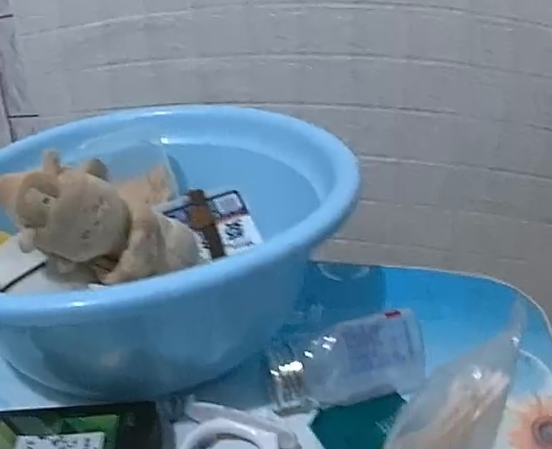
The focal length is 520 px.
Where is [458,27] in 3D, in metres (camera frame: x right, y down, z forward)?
(0.260, -0.277, 0.651)

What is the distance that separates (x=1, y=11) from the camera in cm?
73.6

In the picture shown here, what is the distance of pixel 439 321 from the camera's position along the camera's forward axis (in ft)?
1.015

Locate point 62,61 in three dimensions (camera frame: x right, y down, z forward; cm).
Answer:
(-33.2, -28.2, 77.4)

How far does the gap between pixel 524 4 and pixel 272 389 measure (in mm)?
645

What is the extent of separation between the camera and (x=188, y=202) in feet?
1.092

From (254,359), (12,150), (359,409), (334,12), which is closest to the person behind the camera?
(359,409)

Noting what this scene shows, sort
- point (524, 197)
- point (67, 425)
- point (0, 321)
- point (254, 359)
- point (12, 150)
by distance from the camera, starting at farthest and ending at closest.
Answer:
point (524, 197)
point (12, 150)
point (254, 359)
point (67, 425)
point (0, 321)

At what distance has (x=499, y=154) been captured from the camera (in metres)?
0.725

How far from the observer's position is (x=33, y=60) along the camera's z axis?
77.9cm

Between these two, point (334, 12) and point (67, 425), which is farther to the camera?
point (334, 12)

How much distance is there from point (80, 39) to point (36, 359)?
0.675m

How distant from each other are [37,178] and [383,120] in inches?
23.58

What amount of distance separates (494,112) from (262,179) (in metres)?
0.498

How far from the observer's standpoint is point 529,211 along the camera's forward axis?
0.755 meters

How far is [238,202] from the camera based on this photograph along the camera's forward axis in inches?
13.60

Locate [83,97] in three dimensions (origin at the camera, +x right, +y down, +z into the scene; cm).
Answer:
(-30.6, -22.1, 80.3)

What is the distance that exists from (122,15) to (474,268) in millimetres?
681

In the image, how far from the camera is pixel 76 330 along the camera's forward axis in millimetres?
192

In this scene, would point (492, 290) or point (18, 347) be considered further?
point (492, 290)

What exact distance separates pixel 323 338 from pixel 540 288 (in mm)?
724

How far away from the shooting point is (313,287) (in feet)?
1.119

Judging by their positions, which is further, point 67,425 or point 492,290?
point 492,290
